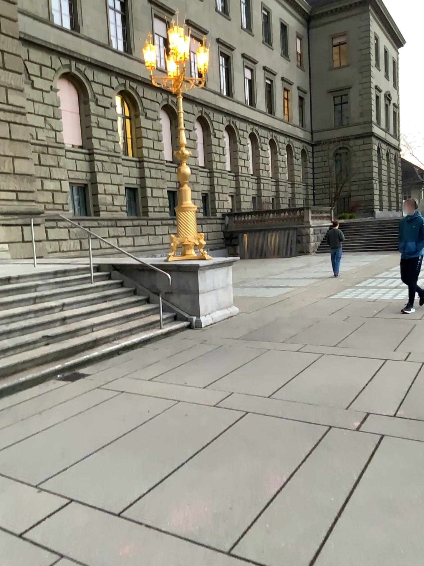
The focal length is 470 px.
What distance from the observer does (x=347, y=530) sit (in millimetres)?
2453

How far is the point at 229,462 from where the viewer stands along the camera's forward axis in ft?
10.7

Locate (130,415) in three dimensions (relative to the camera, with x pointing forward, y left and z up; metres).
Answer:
(4.21, 0.73, -1.25)

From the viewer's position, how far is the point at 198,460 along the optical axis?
3314 millimetres

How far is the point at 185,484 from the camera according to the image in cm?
300

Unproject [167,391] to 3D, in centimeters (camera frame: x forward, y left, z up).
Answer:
(480, 44, -117)

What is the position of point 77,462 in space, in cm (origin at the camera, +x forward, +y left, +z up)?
(338, 97, -134)

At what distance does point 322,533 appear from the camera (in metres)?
2.45

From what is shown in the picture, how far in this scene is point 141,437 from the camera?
147 inches

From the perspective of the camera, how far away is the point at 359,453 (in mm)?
3262

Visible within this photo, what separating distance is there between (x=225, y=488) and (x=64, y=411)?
2.08m

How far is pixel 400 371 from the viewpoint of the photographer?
4898 millimetres

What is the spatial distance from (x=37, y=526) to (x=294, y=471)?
1.59 meters

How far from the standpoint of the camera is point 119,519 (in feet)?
8.74
